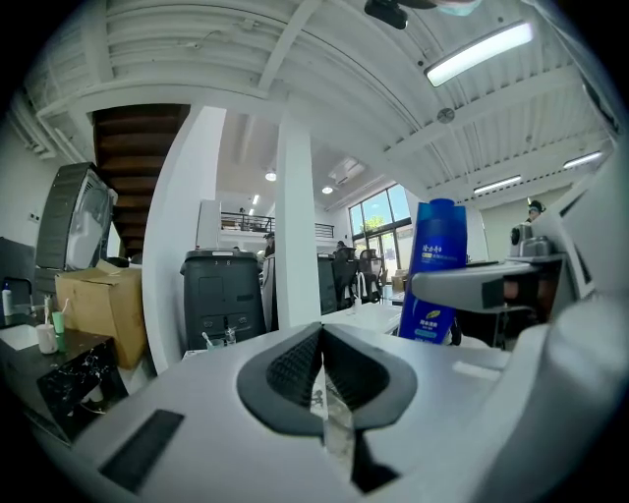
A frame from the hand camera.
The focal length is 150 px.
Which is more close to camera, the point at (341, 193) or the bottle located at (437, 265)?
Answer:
It looks like the bottle located at (437, 265) is nearer.
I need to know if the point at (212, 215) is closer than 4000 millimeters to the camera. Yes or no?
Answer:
Yes
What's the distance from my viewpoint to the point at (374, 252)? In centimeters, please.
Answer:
219.7 centimeters or so.
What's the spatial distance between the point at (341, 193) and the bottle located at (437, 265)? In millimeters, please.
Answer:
About 6841 millimeters.
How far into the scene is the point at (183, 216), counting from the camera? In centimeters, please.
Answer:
Somewhere near 102.3 centimeters.
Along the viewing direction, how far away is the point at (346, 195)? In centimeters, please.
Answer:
Its depth is about 622.3 centimeters.
